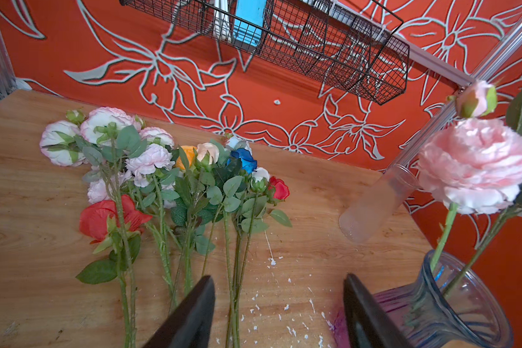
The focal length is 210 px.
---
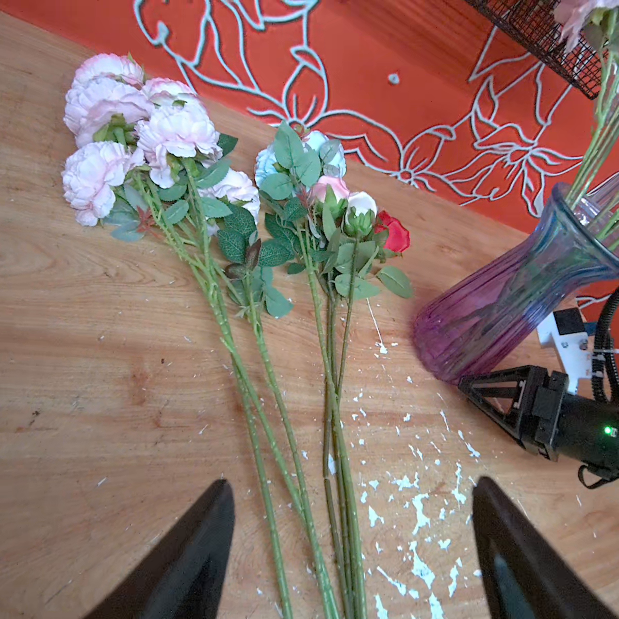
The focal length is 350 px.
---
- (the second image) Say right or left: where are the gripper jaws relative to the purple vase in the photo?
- left
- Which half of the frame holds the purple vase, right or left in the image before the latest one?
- right
